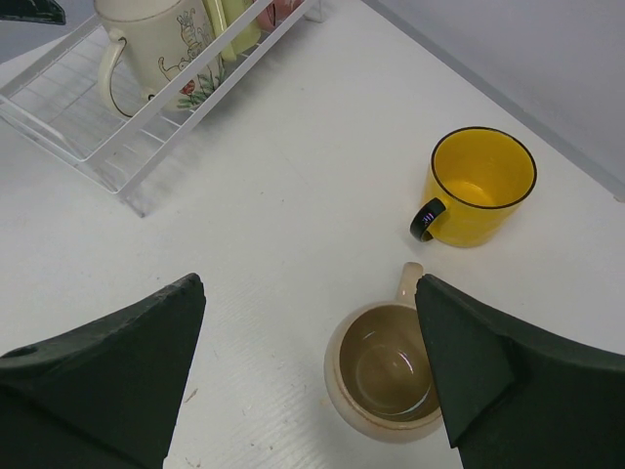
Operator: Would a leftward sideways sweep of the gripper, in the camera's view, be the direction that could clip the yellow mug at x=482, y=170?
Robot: no
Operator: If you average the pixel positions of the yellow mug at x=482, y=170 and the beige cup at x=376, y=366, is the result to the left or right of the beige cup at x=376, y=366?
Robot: right
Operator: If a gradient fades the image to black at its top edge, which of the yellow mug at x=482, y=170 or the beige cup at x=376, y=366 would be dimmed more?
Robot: the yellow mug
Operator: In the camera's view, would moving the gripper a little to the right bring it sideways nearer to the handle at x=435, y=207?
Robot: yes
